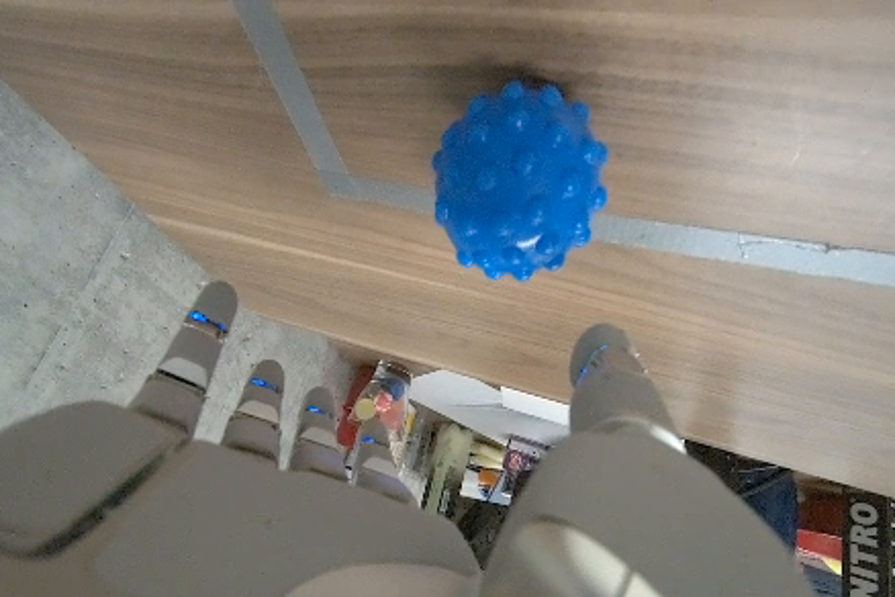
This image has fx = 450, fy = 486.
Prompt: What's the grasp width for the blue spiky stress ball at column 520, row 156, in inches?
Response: 2.1 inches

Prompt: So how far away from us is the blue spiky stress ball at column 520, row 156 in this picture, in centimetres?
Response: 13.8 centimetres

